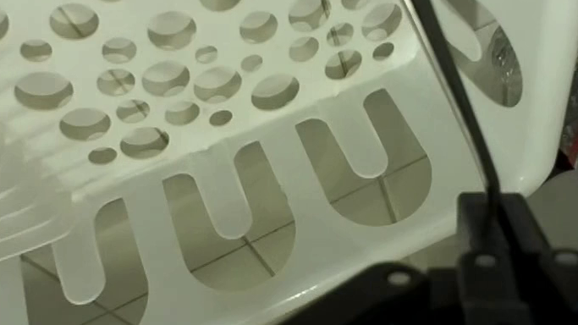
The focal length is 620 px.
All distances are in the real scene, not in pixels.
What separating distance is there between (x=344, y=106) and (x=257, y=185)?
0.099 metres

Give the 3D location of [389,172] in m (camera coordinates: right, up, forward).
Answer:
(0.080, -0.008, 0.487)

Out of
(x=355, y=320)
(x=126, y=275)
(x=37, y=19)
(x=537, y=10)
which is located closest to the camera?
(x=355, y=320)

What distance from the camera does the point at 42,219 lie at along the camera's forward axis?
1.108 feet

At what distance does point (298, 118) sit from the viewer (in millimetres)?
370

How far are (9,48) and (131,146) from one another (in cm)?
8.7

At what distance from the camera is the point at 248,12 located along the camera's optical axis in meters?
0.308

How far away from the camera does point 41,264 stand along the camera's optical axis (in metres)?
0.383

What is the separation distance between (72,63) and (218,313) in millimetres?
137

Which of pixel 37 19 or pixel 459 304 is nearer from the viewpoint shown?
pixel 459 304

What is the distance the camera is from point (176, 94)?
334 millimetres

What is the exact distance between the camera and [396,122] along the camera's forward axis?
425 millimetres

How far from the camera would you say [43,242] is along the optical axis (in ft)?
1.131

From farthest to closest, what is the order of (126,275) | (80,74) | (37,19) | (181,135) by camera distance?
1. (126,275)
2. (181,135)
3. (80,74)
4. (37,19)

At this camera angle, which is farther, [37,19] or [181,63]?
[181,63]

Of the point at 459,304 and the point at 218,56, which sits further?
the point at 218,56

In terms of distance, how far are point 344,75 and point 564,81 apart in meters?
0.141

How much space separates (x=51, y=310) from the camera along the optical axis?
467 millimetres

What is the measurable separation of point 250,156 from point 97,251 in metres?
0.102

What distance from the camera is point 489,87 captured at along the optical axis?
32.0cm

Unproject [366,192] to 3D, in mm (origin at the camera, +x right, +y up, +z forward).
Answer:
(63, -24, 497)

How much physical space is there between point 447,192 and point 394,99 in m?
0.069

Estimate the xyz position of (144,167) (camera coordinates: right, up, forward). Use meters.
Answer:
(-0.079, -0.003, 0.365)
